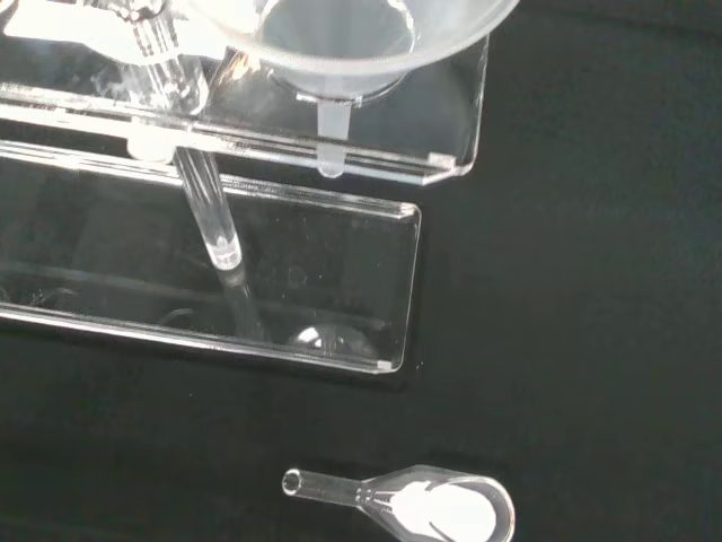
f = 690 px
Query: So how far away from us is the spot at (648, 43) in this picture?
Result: Somewhere near 443 millimetres.
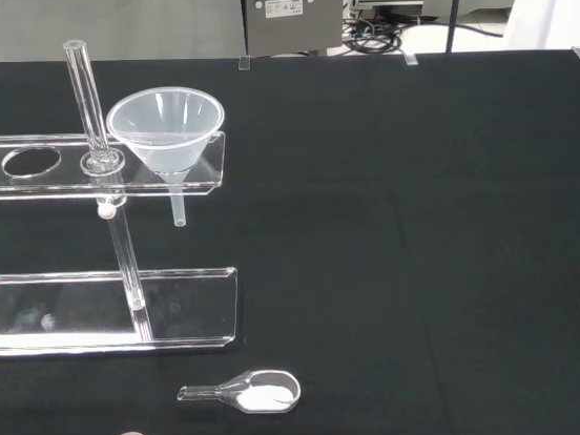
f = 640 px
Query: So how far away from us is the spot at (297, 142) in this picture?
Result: Somewhere near 870 millimetres.
